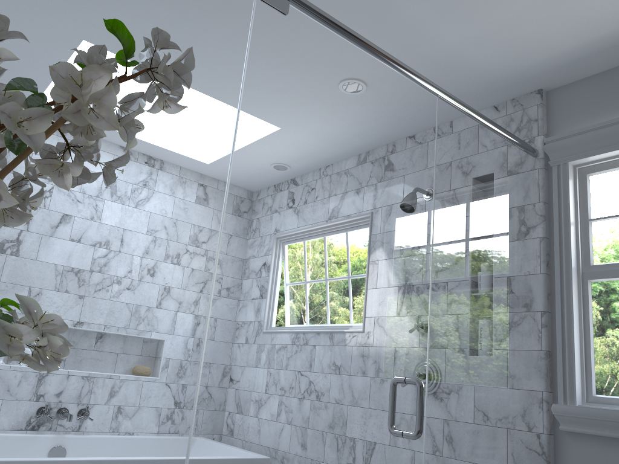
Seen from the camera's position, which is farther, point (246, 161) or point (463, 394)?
point (246, 161)

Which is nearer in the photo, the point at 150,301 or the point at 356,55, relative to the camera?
the point at 150,301

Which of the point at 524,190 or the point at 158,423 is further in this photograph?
the point at 524,190

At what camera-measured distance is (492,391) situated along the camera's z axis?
14.7 feet

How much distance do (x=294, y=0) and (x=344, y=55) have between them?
4318 mm

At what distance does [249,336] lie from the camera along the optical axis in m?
5.39

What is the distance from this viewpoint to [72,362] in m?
4.83

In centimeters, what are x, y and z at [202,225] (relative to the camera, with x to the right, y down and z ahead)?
(-119, -8, 599)

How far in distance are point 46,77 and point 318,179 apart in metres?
3.02

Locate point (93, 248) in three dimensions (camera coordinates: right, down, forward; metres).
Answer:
(-2.16, 0.17, 5.36)

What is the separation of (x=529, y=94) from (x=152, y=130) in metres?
4.51

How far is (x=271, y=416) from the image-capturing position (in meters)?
4.69

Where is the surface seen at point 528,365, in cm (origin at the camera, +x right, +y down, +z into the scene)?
(195, 119, 477)

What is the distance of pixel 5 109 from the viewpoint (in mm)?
626

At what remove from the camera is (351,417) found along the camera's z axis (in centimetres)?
435

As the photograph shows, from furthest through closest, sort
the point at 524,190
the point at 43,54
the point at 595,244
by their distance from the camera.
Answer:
the point at 595,244 > the point at 524,190 > the point at 43,54

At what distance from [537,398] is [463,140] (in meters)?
2.88

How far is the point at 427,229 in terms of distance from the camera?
546cm

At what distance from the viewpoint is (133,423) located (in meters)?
4.65

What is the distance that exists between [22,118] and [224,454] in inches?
169

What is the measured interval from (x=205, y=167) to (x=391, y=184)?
2.14 metres

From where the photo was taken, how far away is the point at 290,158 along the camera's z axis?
20.1 feet

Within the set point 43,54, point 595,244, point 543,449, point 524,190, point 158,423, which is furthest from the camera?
point 595,244
